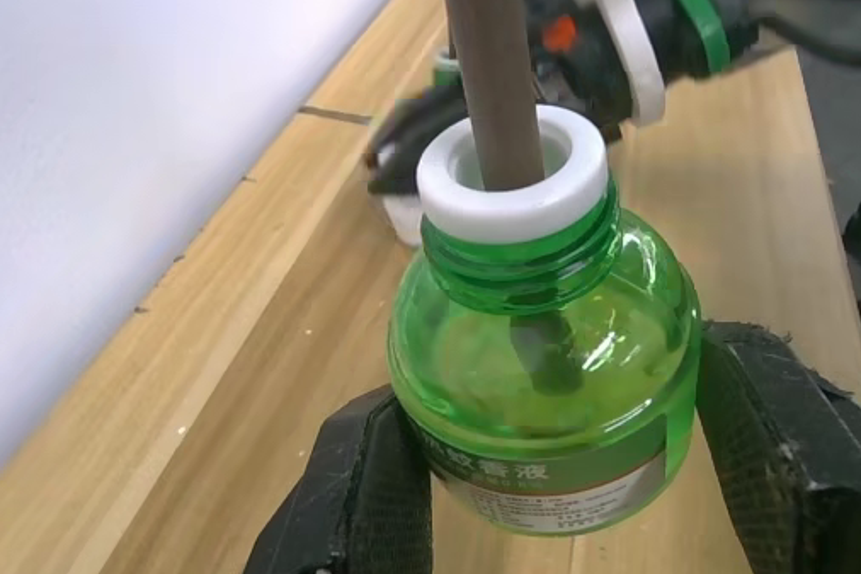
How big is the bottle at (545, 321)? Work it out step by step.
Actual span ≈ 5.5 cm
Opposite edges: (527, 533), (564, 109)
Apparent span = √((564 − 527)² + (533 − 109)²) = 426 px
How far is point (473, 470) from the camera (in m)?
0.086
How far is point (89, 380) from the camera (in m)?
0.216
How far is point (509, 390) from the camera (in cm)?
8.1
